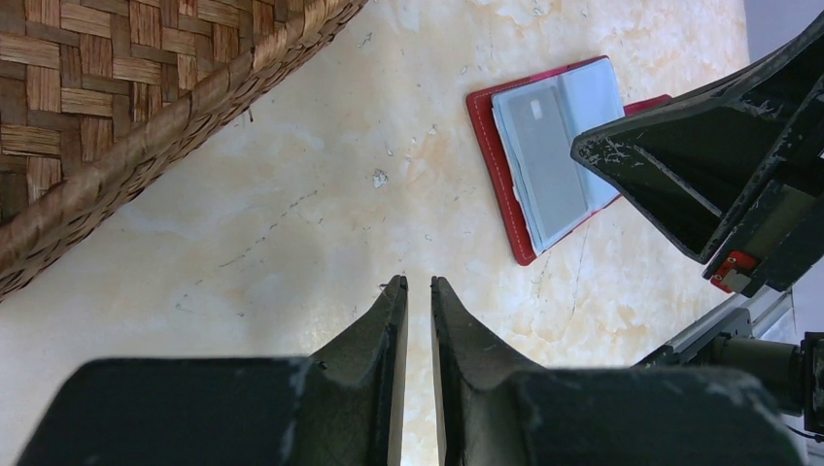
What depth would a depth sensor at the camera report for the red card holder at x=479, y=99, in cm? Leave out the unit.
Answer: 23.1
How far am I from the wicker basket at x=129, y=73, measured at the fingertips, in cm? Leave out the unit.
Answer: 12.1
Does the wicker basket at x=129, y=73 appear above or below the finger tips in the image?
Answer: above
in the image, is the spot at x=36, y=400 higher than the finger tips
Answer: no
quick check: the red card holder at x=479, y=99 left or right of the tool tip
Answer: right
